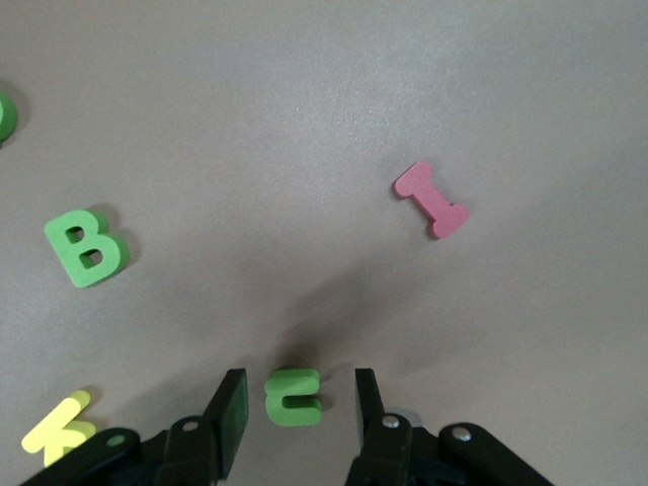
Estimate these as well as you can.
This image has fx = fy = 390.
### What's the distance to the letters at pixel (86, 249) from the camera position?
Around 16.3 cm.

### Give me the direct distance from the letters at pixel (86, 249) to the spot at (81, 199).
Looks like 2.2 cm.

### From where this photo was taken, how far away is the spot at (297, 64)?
I'd estimate 16.1 cm.

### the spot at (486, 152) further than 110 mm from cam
yes

